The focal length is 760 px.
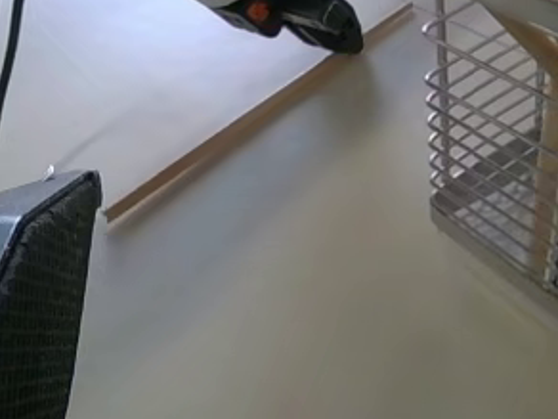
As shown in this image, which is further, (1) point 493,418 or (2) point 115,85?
(2) point 115,85

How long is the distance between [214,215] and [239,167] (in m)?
0.034

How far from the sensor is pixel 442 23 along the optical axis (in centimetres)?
27.2

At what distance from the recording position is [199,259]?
354 millimetres

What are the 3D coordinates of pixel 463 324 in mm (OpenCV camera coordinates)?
(72, 44, 306)

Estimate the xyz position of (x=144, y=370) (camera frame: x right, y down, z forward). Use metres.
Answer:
(-0.056, 0.066, 0.314)

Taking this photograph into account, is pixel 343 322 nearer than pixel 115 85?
Yes

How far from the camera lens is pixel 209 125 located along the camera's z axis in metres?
0.424

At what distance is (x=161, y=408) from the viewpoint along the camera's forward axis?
30.0 centimetres

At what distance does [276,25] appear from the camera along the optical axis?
16.54 inches

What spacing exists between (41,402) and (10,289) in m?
0.015

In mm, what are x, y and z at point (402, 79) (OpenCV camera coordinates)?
(68, -73, 423)

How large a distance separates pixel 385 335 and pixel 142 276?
11.5cm

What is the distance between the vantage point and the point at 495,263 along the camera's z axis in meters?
0.324

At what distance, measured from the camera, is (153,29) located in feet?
1.660

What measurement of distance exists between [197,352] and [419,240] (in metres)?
0.109

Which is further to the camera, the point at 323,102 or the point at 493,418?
the point at 323,102

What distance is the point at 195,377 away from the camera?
308 mm

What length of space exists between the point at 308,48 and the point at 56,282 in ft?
1.301

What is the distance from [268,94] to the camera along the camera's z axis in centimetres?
43.3

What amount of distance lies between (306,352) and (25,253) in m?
0.245
